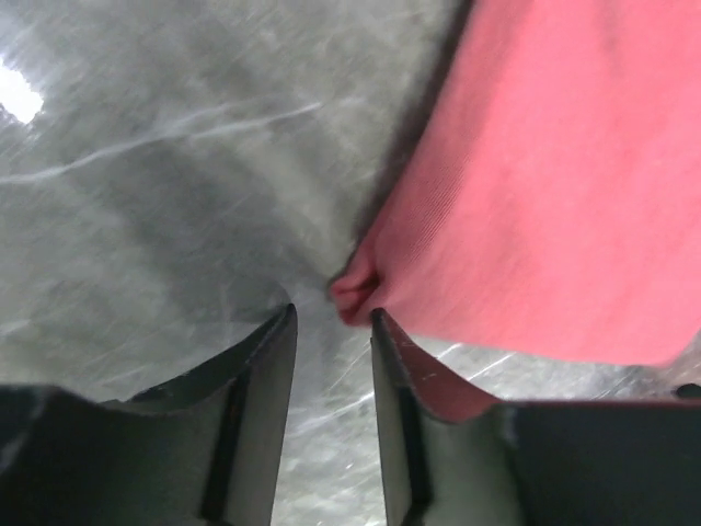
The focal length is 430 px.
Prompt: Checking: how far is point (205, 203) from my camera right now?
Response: 0.120 m.

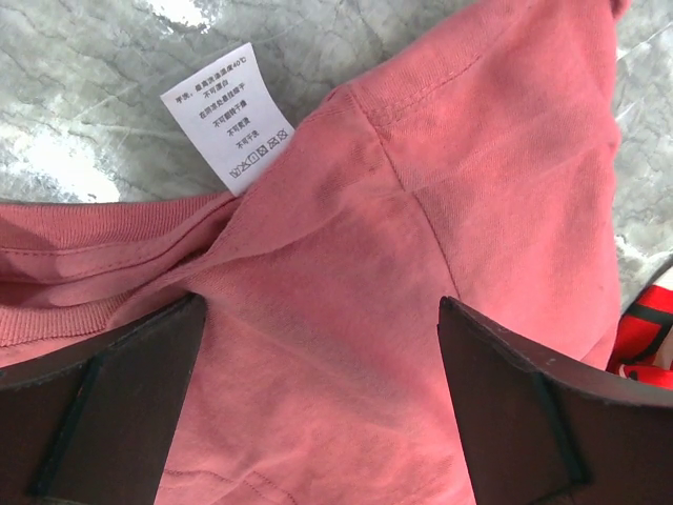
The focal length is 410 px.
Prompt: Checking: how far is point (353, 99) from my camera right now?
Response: 0.132 m.

